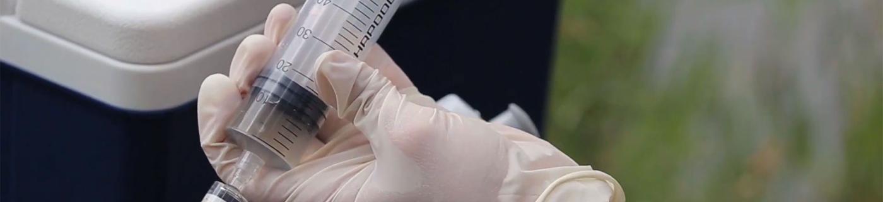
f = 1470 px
Roughly how long would you say the black rubber plunger seal is? Give it in millimetres.
28 mm
How far is the black rubber plunger seal from where the picture was taken? Give it in millimetres.
518 mm
